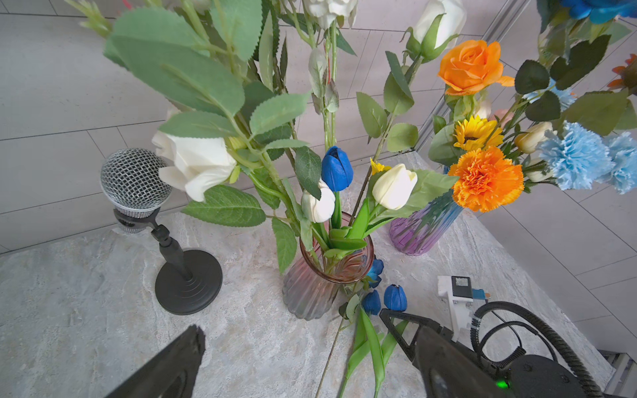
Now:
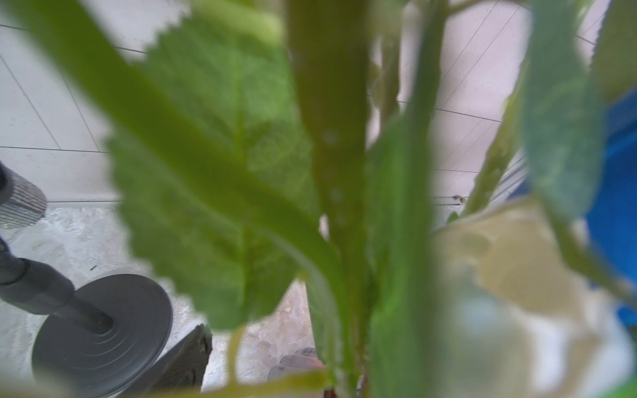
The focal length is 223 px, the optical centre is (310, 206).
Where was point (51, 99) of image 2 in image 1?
hidden
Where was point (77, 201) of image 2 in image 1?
hidden
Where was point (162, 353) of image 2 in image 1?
[220, 290]
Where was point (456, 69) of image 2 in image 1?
[357, 76]
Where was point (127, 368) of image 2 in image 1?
[207, 294]
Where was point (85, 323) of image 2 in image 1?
[183, 272]
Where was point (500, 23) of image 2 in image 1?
[372, 47]
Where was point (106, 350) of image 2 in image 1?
[193, 288]
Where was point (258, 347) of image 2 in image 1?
[274, 271]
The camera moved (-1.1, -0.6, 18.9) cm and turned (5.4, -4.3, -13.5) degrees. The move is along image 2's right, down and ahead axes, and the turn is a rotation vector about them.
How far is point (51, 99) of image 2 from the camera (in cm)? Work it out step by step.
In image 1: hidden, so can't triangulate
Estimated depth: about 22.5 cm
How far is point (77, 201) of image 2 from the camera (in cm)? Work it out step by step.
In image 1: hidden, so can't triangulate
Estimated depth: about 30.7 cm
